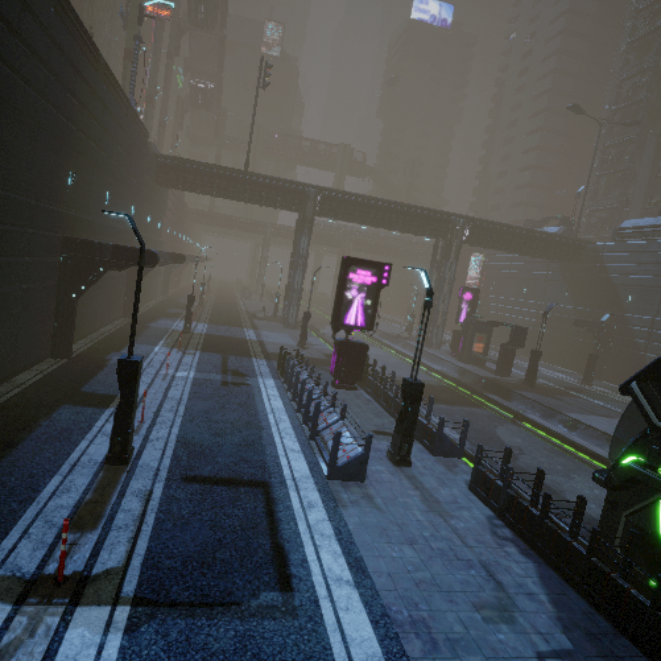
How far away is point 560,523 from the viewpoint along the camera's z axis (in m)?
11.9

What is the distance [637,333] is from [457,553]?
35.1 m

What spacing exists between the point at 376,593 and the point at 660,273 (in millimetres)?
37905

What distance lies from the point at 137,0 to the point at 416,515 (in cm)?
4626

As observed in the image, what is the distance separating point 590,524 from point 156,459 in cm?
1293

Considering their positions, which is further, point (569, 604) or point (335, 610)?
point (569, 604)

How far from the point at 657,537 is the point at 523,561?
261cm

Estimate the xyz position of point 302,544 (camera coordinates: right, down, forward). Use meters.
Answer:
(-0.56, 4.02, 8.08)

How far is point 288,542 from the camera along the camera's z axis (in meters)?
8.02

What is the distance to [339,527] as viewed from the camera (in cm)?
889

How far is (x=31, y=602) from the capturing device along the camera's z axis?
5549 mm

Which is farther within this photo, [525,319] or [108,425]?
[525,319]

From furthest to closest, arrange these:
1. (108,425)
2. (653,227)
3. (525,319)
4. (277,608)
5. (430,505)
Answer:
(525,319)
(653,227)
(108,425)
(430,505)
(277,608)

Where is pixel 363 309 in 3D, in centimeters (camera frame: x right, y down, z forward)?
(143, -100, 1960)

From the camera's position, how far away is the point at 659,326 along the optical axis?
113ft

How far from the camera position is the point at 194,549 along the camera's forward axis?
23.9 feet

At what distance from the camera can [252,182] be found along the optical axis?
33.2 meters

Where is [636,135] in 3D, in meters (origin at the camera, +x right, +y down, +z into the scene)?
(35.29, -22.82, 51.66)

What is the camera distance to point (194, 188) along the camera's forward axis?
108 feet

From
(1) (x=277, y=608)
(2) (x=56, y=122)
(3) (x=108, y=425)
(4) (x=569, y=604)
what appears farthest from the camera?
(2) (x=56, y=122)

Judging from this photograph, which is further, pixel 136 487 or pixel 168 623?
pixel 136 487

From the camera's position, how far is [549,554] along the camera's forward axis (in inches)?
360

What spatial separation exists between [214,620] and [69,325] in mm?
14259
